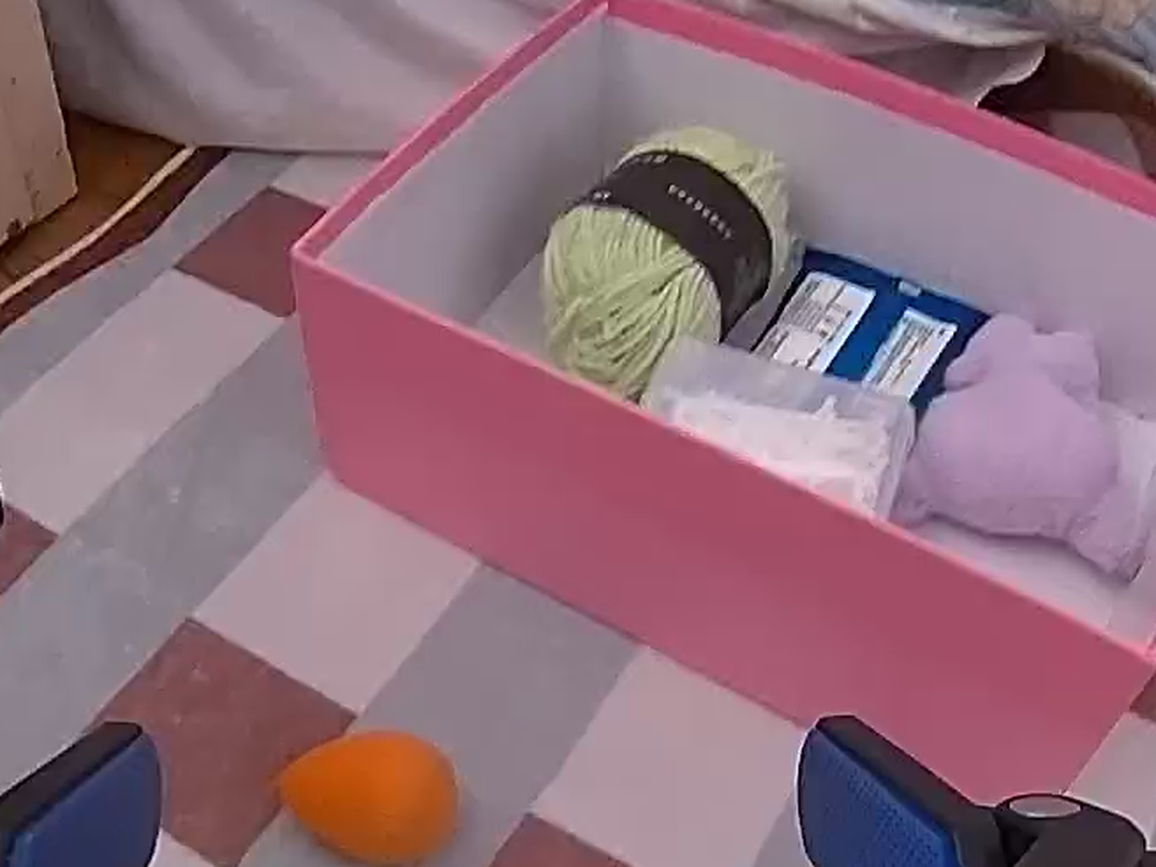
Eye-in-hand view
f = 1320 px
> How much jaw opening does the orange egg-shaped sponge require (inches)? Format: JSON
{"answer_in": 2.0}
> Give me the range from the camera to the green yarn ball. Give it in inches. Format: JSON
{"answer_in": 17.9}
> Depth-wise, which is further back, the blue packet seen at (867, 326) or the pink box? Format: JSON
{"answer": "blue packet"}
